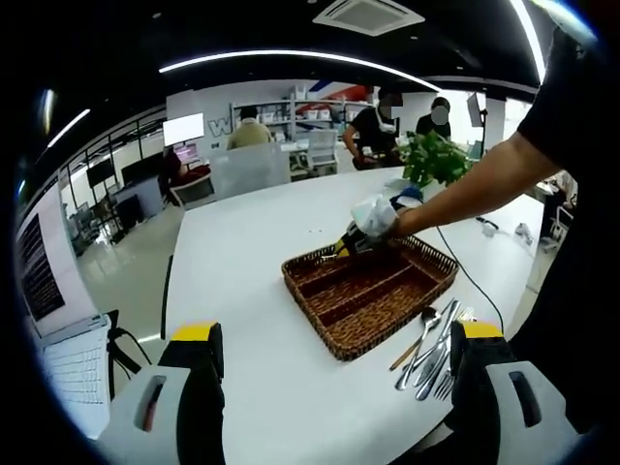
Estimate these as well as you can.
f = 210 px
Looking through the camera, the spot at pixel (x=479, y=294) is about 39.2 centimetres away.
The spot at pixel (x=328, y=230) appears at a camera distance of 67.8 centimetres.
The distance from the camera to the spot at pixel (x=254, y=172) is 109.2 centimetres.
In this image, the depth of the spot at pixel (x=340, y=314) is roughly 36.9 centimetres.
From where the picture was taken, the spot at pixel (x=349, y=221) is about 72.7 centimetres away.
